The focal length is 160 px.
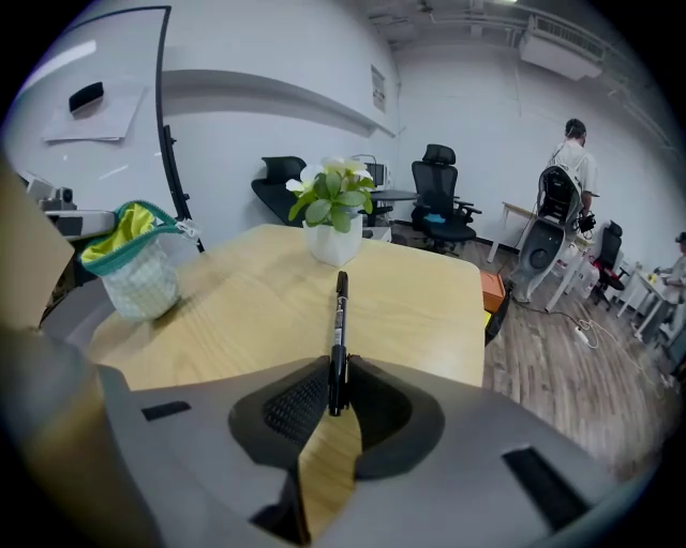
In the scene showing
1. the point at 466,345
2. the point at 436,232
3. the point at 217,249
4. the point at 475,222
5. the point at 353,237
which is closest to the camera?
the point at 466,345

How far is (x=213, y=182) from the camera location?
2.072 feet

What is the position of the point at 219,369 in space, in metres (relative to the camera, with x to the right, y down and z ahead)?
(-0.117, 0.087, 0.118)

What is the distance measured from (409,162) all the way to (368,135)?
88.3 cm

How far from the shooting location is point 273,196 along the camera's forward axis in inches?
31.40

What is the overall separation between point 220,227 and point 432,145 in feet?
6.066

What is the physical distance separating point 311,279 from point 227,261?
0.219 m

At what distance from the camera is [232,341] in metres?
0.144

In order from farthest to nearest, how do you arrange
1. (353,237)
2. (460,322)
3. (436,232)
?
1. (436,232)
2. (353,237)
3. (460,322)

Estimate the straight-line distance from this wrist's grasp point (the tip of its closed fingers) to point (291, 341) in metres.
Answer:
0.058

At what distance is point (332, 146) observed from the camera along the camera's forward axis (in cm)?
121.7

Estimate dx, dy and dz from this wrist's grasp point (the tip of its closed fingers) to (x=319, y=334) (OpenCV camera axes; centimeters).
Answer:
(-1.5, 0.2, 4.3)

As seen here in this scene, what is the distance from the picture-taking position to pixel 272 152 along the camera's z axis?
83.2 centimetres

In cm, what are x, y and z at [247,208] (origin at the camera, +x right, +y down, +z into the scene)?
(-57.2, -41.4, 84.1)

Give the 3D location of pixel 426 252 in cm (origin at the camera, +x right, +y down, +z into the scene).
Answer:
(14.6, -4.4, 26.4)

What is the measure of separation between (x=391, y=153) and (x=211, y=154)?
2394mm

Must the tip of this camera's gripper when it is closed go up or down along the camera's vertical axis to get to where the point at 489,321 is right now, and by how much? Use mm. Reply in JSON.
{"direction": "down", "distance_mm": 92}

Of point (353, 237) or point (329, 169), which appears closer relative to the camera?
point (329, 169)

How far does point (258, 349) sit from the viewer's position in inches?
5.43

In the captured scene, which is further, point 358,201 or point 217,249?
point 217,249

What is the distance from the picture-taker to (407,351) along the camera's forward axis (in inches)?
5.02

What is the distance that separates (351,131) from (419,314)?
6.336 feet

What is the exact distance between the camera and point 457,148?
5.236 ft

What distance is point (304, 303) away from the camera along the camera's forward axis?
187 millimetres

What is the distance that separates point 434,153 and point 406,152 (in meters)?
1.127

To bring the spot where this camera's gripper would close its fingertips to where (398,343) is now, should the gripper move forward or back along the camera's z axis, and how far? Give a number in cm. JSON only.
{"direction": "forward", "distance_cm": 2.9}

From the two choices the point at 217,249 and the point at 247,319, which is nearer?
the point at 247,319
